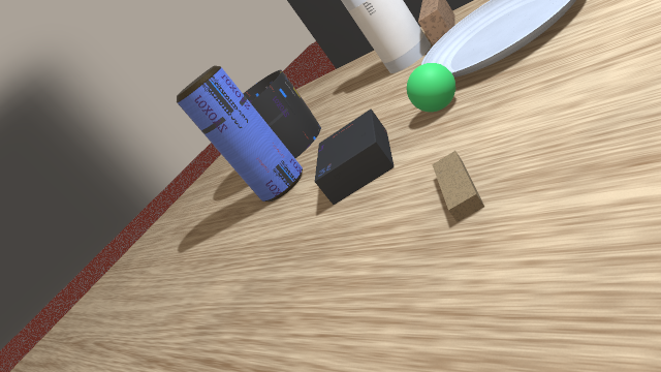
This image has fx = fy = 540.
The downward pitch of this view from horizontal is 20°.
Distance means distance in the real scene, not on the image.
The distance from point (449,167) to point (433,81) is 0.111 m.
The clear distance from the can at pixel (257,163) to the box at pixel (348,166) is 0.045 m.
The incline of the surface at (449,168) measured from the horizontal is 0°.
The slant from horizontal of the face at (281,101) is 89°.
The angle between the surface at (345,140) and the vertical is 90°.
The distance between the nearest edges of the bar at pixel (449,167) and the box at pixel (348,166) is 0.060 m.
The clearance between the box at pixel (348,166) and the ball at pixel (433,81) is 0.034 m.
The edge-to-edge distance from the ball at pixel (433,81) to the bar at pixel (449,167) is 0.088 m.
